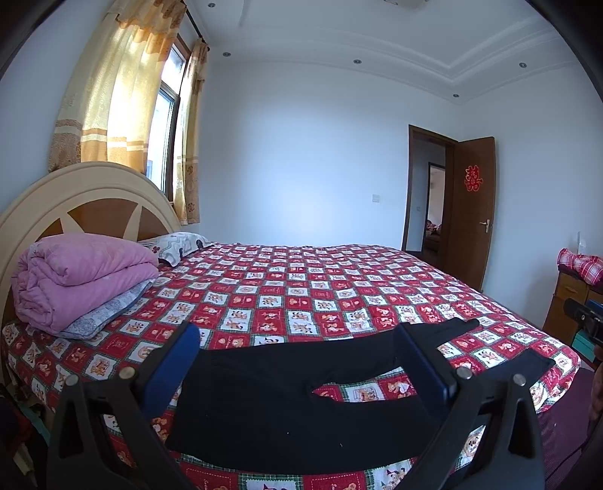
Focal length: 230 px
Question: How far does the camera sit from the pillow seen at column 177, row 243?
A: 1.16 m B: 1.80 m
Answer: A

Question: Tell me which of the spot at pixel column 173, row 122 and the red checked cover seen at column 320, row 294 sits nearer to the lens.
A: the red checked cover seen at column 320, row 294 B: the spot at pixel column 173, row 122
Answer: A

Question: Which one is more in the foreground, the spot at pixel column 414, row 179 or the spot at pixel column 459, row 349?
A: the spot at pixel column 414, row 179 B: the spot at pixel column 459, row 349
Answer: B

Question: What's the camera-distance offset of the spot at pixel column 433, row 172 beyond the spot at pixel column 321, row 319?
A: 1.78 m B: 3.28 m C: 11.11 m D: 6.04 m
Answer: B

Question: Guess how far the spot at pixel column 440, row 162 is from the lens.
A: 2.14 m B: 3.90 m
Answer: B

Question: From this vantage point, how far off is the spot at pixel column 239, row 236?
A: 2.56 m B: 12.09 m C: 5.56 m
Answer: A

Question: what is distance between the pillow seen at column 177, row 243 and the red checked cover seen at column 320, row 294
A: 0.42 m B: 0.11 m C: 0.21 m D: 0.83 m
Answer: D

